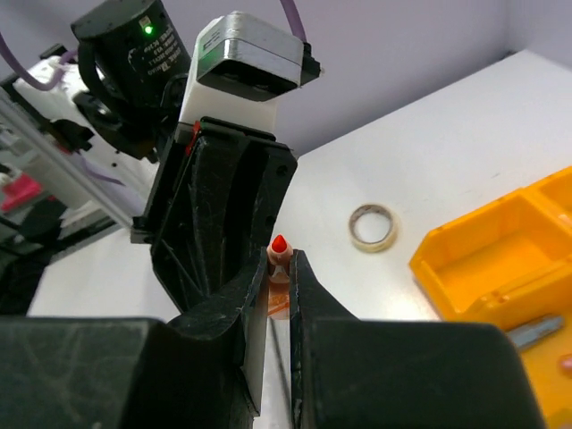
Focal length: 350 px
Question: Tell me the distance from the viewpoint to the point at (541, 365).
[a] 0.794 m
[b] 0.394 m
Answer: [b] 0.394 m

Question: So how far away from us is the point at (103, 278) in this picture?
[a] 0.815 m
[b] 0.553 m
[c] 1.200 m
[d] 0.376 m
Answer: [a] 0.815 m

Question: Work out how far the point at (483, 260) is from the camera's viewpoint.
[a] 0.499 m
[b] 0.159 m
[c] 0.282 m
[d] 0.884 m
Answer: [a] 0.499 m

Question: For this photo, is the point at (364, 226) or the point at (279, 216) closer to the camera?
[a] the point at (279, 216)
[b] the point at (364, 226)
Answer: [b] the point at (364, 226)

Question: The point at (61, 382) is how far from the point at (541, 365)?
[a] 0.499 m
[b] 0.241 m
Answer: [a] 0.499 m

